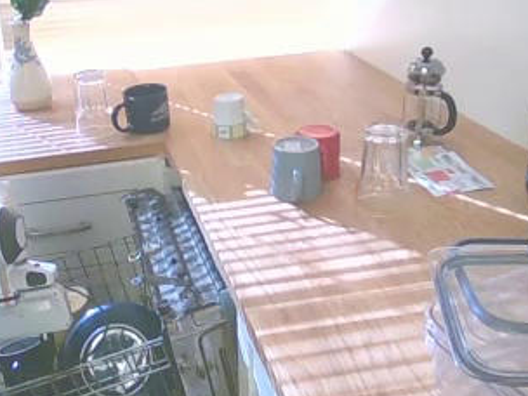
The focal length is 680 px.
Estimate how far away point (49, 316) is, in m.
1.084
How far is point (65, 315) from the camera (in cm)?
108.5
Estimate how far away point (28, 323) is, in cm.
108.1
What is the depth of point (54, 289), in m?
1.075
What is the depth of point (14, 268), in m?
1.057
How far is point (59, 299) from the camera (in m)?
1.079
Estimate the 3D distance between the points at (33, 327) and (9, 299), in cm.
5.9
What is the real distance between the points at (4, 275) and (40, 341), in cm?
12.9
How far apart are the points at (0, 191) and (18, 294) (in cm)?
16.6
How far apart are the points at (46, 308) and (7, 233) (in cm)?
17.8
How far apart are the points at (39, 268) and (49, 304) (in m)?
0.062
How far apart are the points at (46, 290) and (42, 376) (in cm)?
14.4
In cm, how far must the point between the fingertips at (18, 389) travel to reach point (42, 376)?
5.0
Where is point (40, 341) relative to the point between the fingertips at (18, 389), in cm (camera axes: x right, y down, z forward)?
4.0, -8.3, -1.4
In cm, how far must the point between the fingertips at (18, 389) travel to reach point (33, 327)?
11.4
